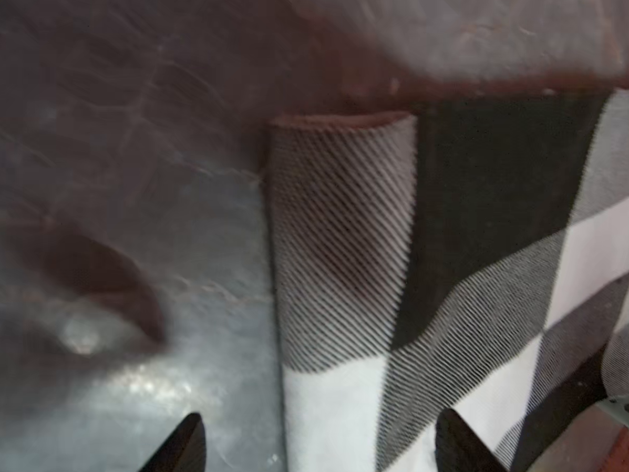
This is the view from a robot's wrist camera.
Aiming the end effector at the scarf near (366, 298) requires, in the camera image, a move up.
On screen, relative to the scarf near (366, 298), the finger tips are lower.
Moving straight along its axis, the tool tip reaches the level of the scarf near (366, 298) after 3 cm.
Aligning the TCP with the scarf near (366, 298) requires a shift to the right.
